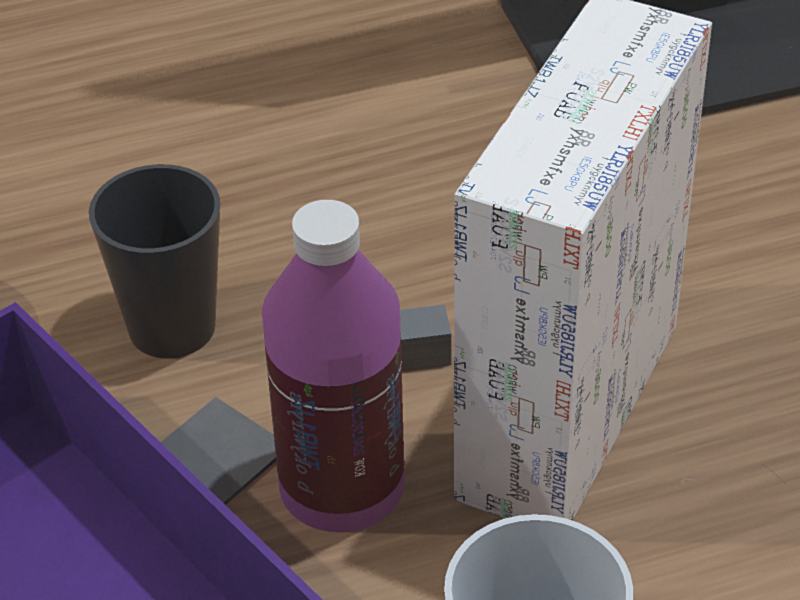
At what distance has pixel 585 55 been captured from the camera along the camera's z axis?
0.904 m

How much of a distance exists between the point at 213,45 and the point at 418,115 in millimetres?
154

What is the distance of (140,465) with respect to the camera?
37.24 inches

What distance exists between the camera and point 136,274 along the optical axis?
1.006m

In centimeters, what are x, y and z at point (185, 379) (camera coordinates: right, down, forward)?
(-11.7, 4.3, 105.0)

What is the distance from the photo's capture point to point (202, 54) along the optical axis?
1255 millimetres

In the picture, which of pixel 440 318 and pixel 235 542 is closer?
pixel 235 542

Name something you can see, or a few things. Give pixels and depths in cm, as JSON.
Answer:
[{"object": "box", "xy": [573, 257], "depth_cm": 83.0}, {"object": "cup", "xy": [163, 278], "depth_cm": 100.7}]

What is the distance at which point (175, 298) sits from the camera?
1.022 metres

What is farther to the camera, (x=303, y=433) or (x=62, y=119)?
(x=62, y=119)

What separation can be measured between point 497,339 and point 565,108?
111mm

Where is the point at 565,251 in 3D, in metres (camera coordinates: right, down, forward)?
(0.071, -0.021, 0.830)

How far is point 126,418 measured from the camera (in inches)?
36.63

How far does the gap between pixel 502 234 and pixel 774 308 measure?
0.293 m

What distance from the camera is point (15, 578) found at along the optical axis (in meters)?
0.953

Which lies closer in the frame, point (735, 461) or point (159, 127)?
point (735, 461)

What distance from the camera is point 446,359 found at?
1050 millimetres

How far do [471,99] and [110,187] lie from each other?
28.2cm
